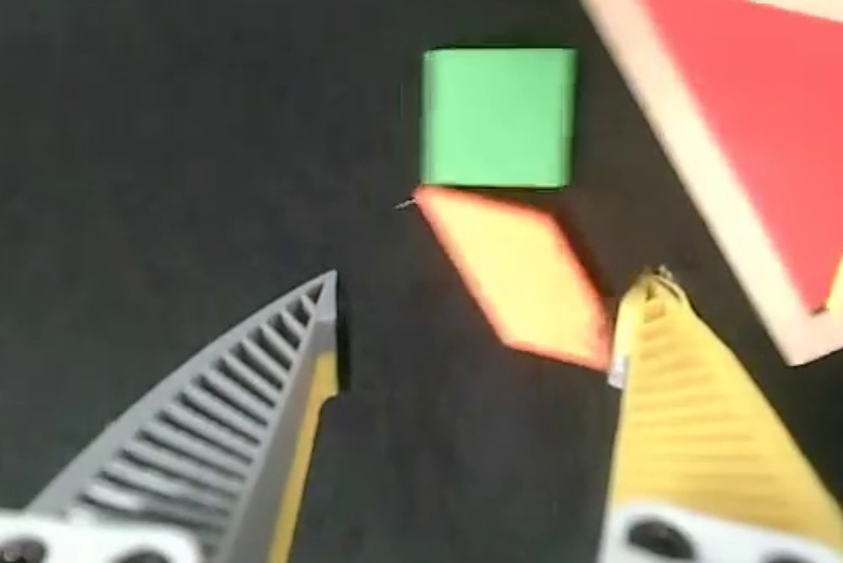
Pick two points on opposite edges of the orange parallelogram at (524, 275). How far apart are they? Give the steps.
Actual span ≈ 5.1 cm
Opposite edges: (473, 194), (581, 365)
Apparent span = sqrt((581 - 473)^2 + (365 - 194)^2) = 202 px
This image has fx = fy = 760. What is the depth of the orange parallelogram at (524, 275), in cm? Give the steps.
Distance from the camera = focal length * actual span / apparent span = 760 * 5.1 / 202 = 19.2 cm
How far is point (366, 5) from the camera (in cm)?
21.0
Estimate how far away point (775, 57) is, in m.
0.180
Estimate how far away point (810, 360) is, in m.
0.188
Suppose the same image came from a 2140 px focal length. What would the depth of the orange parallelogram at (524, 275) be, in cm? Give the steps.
Distance from the camera = focal length * actual span / apparent span = 2140 * 5.1 / 202 = 54.0 cm
